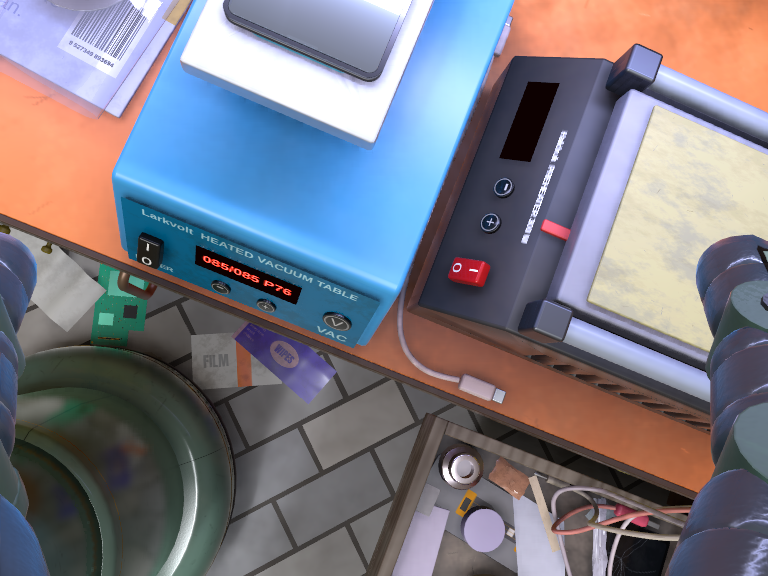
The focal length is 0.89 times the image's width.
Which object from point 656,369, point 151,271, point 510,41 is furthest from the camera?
point 510,41

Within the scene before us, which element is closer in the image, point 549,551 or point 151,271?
point 151,271

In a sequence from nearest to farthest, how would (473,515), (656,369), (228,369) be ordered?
(656,369) → (473,515) → (228,369)

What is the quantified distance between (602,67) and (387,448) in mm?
1025

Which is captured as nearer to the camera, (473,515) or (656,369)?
(656,369)

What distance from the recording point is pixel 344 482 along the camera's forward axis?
4.149ft

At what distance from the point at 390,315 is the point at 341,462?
0.925 meters

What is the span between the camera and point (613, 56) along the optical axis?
1.429ft

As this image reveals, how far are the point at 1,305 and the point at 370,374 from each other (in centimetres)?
122.5

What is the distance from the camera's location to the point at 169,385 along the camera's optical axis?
3.586 feet

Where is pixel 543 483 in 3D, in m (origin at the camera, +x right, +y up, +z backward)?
(0.149, -0.182, -0.639)

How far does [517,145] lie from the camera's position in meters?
0.356

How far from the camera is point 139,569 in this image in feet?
2.730

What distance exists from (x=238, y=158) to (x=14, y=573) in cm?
28.8

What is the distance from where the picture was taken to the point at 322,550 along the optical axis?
124.7 cm

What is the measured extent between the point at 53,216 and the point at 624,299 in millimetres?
304

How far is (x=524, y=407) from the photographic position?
1.324 feet

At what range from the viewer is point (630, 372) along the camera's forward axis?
0.332m

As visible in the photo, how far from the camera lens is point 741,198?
0.328 meters

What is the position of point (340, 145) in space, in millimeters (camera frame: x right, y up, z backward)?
(-21, 68, -329)

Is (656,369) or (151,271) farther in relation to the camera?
(151,271)

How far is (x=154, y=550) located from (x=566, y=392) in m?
0.679

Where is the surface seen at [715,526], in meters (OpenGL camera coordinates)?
(0.026, -0.019, -0.053)
